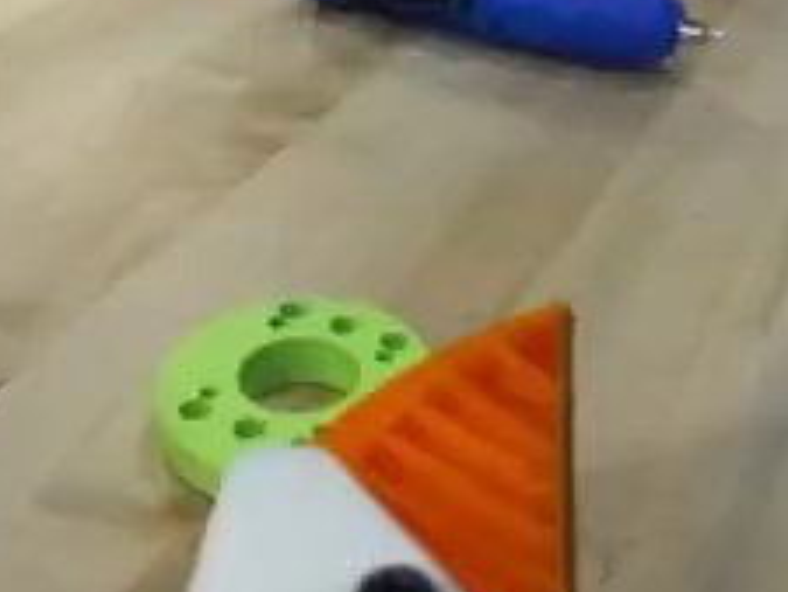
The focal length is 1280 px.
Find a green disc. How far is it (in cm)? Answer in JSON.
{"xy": [278, 366], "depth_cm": 41.8}
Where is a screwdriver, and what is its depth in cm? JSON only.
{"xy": [558, 12], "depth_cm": 62.2}
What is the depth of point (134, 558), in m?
0.365
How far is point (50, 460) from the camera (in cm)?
39.5
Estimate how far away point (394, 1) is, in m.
0.654
